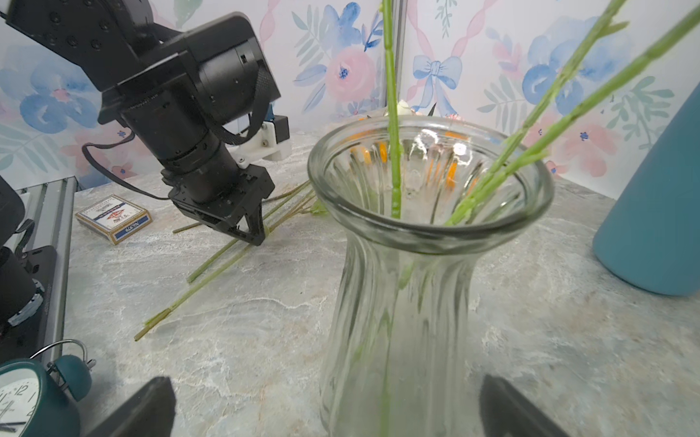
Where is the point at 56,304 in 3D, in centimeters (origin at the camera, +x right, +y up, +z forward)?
(-32.8, -9.0, 34.4)

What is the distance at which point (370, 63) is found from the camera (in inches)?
31.92

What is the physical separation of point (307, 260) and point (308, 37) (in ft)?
1.655

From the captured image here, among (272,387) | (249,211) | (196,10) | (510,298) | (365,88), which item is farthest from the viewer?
(365,88)

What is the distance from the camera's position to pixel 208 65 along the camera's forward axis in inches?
9.41

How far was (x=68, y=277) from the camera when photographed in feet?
1.229

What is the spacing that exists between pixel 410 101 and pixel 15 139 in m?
0.796

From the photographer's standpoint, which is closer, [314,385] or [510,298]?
[314,385]

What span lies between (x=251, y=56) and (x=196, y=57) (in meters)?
0.040

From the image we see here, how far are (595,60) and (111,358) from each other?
0.717 metres

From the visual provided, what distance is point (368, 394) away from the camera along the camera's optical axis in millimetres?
189

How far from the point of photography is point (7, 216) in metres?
0.281

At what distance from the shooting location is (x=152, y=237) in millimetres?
433

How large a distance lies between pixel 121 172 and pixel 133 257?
291 millimetres

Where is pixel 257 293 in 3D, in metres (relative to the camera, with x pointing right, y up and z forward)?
(-0.105, -0.079, 0.362)

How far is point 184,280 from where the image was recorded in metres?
0.375

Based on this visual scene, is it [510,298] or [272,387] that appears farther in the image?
[510,298]

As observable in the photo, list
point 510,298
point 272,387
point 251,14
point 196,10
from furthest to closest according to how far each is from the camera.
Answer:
point 251,14
point 196,10
point 510,298
point 272,387

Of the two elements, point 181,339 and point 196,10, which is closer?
point 181,339

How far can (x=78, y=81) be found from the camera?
0.499 m

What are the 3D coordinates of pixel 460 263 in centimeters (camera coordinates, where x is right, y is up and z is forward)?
(4.5, -1.8, 14.1)

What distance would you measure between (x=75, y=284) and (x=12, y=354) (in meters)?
0.090

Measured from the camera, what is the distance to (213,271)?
1.270 feet
